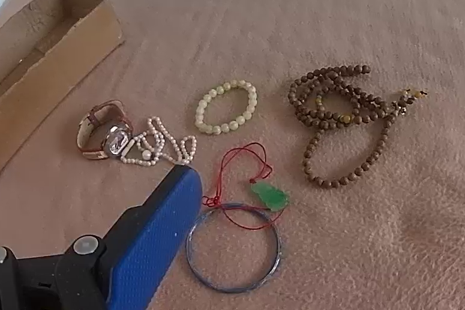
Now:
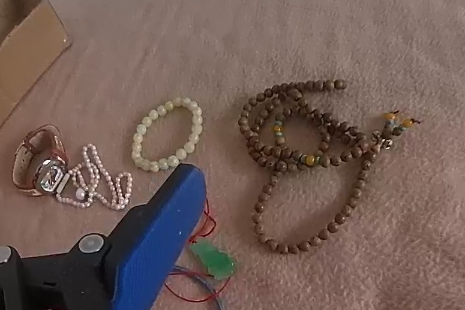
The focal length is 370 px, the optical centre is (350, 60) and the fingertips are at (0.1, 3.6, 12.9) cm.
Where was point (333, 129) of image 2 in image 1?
[362, 100]
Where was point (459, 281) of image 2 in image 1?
[461, 206]
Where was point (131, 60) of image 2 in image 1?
[186, 53]
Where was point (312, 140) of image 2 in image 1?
[347, 107]
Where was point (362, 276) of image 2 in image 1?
[388, 204]
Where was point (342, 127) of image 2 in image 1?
[369, 98]
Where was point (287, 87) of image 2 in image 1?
[325, 71]
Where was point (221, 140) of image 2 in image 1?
[273, 110]
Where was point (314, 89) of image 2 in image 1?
[346, 73]
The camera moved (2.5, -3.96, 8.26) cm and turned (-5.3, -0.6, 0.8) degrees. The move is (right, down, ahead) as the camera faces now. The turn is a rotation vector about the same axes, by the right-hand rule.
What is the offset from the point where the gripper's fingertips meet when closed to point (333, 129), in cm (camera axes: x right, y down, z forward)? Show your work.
Same point in image 1: (362, 100)
Lens distortion: small
With the camera's turn undone = (362, 100) rotated by (5.3, 0.6, -0.8) degrees = (366, 65)
Shift in y = 65 - 129 = -64 px
Pixels from centre = 65 - 60 = 5 px
Depth = (focal length * move down - pixels from centre * move ahead) / shift = (370 * (-3.96) - 5 * 8.26) / (-64) = (-1465.2 - 41.3) / (-64) = -1506.5 / (-64) = 23.5 cm
Right of the camera = (x - centre x) * depth / focal length = (333 - 350) * 23.5 / 370 = -1.1 cm
Down from the camera = (y - centre y) * depth / focal length = (129 - 60) * 23.5 / 370 = 4.4 cm
From the fingertips = (right, down, depth) - fingertips = (-1.1, 4.4, 23.5) - (0.1, 3.6, 12.9) = (-1.2, 0.8, 10.6) cm
Would closing now pinch that exact spot? no
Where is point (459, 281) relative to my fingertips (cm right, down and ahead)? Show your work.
Same point in image 1: (461, 206)
Lens distortion: too large to triangulate
Estimated depth: about 17.2 cm
Right of the camera: about 6.0 cm
Down from the camera: about 12.2 cm
From the fingertips = (right, down, depth) - fingertips = (6.0, 12.2, 17.2) - (0.1, 3.6, 12.9) = (5.9, 8.6, 4.3) cm
Would closing now pinch that exact spot? no
